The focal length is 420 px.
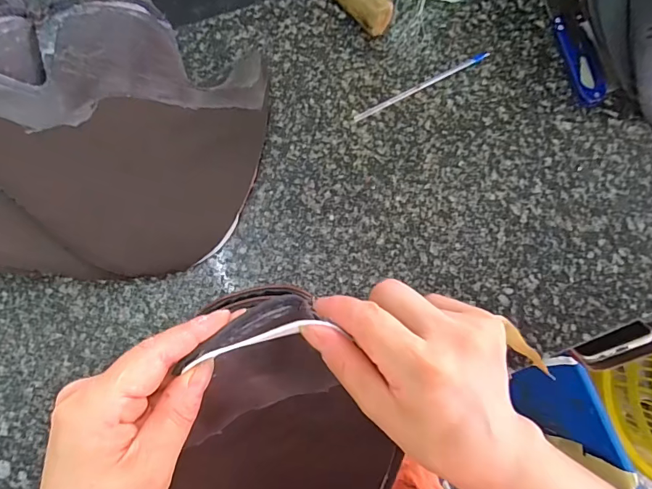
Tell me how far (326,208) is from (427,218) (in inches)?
3.13

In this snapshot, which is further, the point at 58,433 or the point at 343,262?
the point at 343,262

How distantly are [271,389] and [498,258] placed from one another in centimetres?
20.2

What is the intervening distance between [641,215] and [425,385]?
282 millimetres

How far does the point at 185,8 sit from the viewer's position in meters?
0.371

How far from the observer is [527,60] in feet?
1.238

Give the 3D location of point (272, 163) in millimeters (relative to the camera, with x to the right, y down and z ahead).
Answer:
(-42, -62, 334)

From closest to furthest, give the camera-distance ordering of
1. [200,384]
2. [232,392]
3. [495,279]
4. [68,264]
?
[200,384] < [232,392] < [68,264] < [495,279]

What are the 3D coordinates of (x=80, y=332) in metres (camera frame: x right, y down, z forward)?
(-0.177, 0.064, 0.292)

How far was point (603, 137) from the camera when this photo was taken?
1.207 ft

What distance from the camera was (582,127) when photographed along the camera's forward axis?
369 millimetres

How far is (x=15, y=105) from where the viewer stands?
265 millimetres

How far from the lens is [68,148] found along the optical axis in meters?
0.281

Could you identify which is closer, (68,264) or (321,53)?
(68,264)

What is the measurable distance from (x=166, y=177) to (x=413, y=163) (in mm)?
190

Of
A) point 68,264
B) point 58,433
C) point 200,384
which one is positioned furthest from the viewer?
point 68,264

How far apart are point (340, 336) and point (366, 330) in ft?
0.060

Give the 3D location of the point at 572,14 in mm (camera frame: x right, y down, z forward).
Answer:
(203, -189, 383)

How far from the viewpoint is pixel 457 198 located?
0.344 m

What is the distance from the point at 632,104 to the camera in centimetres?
37.3

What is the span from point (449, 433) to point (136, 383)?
0.146 metres

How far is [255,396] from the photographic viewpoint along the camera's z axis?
0.246 metres

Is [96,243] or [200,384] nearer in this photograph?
[200,384]
